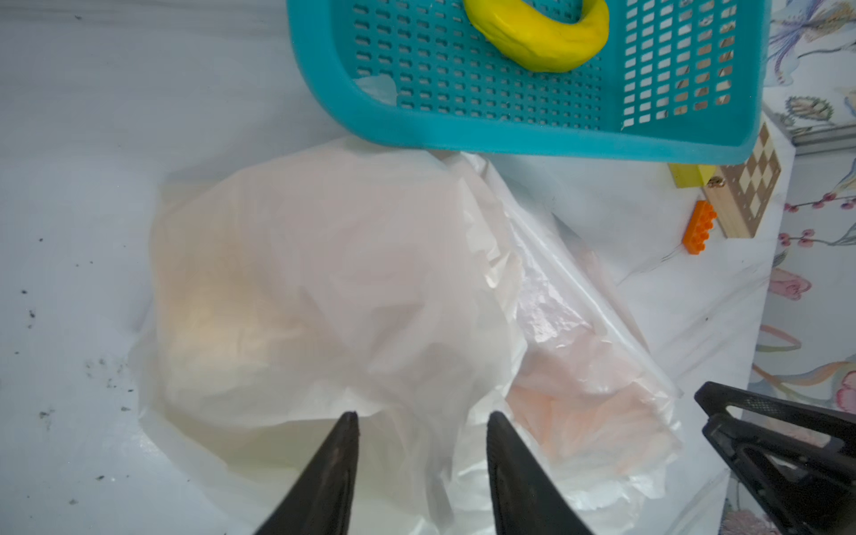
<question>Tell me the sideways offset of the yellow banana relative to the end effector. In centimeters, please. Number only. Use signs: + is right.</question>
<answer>10.0</answer>
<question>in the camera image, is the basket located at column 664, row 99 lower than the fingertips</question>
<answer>no</answer>
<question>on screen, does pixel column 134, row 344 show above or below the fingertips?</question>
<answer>above</answer>
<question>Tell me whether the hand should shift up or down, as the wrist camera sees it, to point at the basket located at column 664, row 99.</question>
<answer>up</answer>
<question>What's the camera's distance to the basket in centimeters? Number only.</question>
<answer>28.1</answer>
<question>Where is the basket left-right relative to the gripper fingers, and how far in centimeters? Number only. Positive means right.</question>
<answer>23.0</answer>
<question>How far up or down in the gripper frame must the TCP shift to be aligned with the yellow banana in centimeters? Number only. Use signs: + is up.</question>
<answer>12.2</answer>
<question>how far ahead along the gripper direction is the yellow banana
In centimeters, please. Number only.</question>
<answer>21.4</answer>
